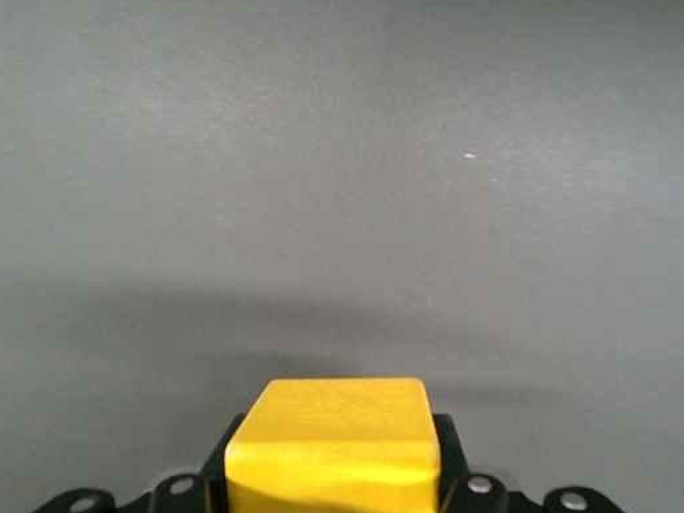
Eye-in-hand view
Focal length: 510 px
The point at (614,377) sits 10 inches from the camera.
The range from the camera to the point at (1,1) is 11 inches.
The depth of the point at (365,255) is 10 inches.
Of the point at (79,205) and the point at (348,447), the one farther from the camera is the point at (79,205).
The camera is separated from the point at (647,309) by 10 inches.
